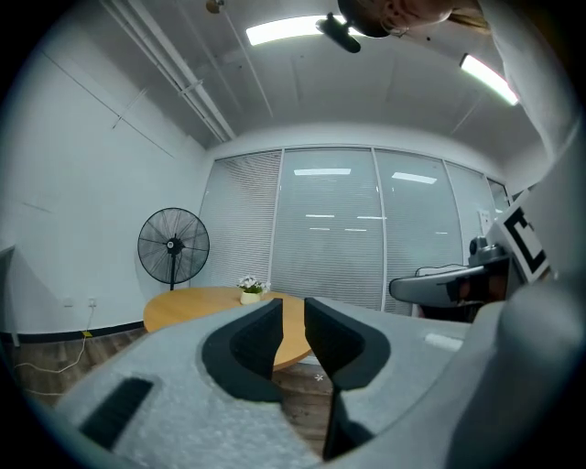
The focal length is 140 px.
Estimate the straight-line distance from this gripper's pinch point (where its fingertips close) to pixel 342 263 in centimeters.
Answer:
123.4

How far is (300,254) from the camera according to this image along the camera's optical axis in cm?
131.4

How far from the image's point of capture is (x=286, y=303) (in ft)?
2.889

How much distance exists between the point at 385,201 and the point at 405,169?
22.22 inches

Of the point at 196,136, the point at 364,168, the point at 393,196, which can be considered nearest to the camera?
the point at 393,196

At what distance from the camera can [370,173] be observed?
54.13 inches

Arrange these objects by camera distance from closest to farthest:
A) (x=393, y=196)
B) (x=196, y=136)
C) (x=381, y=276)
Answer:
1. (x=381, y=276)
2. (x=393, y=196)
3. (x=196, y=136)

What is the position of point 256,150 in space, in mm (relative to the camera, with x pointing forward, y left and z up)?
(1670, 493, 1082)

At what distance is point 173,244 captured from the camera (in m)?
1.145

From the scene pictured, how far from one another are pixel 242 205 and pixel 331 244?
1.082 m

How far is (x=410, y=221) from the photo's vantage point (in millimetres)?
1190

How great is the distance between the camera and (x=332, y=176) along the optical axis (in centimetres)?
143.7

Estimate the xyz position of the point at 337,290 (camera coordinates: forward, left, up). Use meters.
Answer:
(1.184, -0.404, -0.551)

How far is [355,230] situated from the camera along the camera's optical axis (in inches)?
50.23

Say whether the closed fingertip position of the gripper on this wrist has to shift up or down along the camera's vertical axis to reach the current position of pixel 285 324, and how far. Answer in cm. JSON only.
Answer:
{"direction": "down", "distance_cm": 38.3}

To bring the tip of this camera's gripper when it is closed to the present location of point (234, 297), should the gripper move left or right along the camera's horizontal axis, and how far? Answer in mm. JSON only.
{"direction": "left", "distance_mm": 417}

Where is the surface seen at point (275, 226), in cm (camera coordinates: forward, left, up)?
(141.1, 19.0, 4.6)

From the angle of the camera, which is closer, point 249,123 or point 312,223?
point 312,223

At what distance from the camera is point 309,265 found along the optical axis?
1.277 metres

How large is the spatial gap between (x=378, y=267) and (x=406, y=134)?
1.948 m

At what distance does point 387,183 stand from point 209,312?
1.884 meters

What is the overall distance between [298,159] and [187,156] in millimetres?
1577

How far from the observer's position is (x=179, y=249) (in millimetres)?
1201

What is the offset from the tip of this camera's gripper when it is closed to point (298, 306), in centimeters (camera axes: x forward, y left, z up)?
(73.3, -2.7, -44.3)

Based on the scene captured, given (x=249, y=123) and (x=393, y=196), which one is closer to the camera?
(x=393, y=196)

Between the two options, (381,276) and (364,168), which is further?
(364,168)

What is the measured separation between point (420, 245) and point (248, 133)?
2677 millimetres
